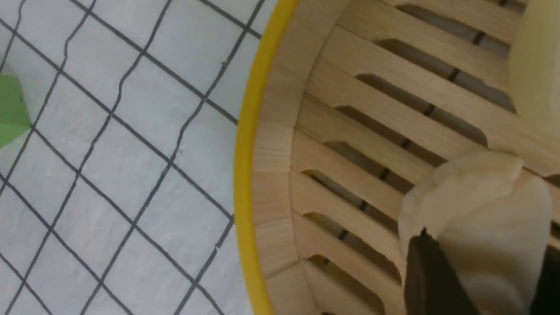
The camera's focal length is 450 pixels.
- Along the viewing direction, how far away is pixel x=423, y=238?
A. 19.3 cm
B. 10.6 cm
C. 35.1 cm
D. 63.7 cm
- B.
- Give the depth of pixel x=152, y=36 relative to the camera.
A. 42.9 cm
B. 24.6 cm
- B.
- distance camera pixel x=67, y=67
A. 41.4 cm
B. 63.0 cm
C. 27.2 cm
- C.
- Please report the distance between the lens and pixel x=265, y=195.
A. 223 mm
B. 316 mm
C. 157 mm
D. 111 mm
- C.
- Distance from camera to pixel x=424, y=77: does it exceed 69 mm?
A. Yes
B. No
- A.
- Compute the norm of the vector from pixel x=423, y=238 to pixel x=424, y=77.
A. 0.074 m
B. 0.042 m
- A.
